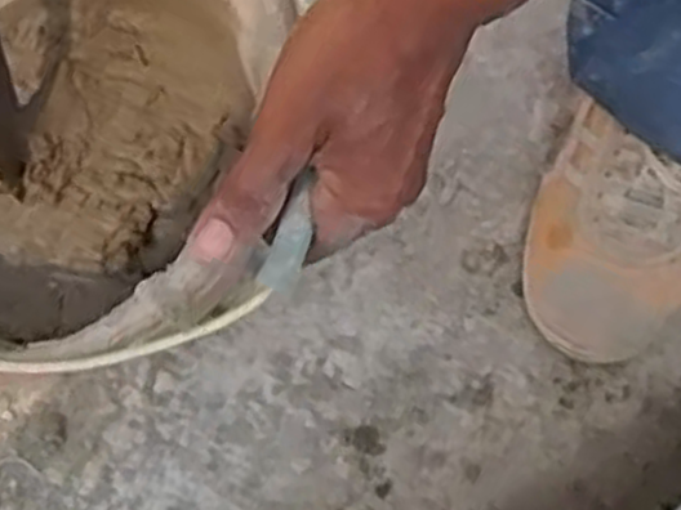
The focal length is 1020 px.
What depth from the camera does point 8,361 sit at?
1.368ft

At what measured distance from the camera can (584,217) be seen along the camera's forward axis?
64.7 centimetres

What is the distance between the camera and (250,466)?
0.622 m

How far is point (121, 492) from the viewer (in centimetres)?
60.6

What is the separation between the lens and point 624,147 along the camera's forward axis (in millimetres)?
642

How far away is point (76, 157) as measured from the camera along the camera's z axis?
57.4 cm

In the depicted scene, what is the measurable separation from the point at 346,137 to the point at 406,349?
0.962ft

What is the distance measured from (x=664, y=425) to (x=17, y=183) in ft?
1.339

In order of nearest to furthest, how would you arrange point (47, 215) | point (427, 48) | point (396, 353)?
1. point (427, 48)
2. point (47, 215)
3. point (396, 353)

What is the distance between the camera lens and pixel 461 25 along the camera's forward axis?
0.383 m

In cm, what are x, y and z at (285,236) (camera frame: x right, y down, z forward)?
(-2.2, -0.8, 41.1)

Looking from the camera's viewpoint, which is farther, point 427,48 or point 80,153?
point 80,153

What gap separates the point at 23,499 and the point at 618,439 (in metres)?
0.356

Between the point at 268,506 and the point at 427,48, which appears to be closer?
the point at 427,48

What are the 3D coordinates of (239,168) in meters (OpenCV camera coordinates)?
(-0.040, -0.034, 0.397)

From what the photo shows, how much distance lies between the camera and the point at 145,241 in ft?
1.856

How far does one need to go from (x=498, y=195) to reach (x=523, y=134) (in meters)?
0.046

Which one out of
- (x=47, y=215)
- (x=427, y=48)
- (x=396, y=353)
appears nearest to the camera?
(x=427, y=48)

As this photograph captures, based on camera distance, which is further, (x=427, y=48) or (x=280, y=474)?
(x=280, y=474)

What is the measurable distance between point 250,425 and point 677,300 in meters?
0.262

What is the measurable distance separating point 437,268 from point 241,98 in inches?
6.95

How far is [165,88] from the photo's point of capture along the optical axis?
0.590 m

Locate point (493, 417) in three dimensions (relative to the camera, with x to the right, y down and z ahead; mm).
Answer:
(88, 97, 654)
